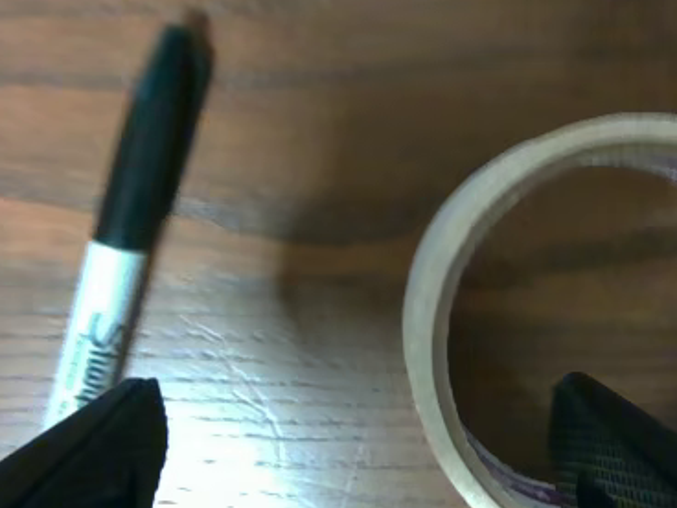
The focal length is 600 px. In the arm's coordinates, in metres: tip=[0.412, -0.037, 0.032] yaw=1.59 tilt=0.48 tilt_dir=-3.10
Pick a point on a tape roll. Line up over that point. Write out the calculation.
Tape roll: pixel (633, 140)
Spot straight below the gripper: (353, 364)
Gap right in the image ≈ 0.053 m
Gap up in the image ≈ 0.048 m
Image right, in the arm's axes = (cos(yaw), sin(yaw)) = (cos(1.59), sin(1.59)) = (-0.019, 1.000)
Image up, in the arm's axes = (-sin(yaw), cos(yaw)) = (-1.000, -0.019)
Move = gap right × image right + gap up × image up = 0.053 × (-0.019, 1.000) + 0.048 × (-1.000, -0.019) = (-0.049, 0.052) m
New position = tip + move = (0.412, -0.037) + (-0.049, 0.052) = (0.363, 0.015) m
Length of the move = √((-0.049)² + 0.052²) = 0.071 m
Lined up before moving (within 0.02 m)? 0.071 ≥ 0.02, so no
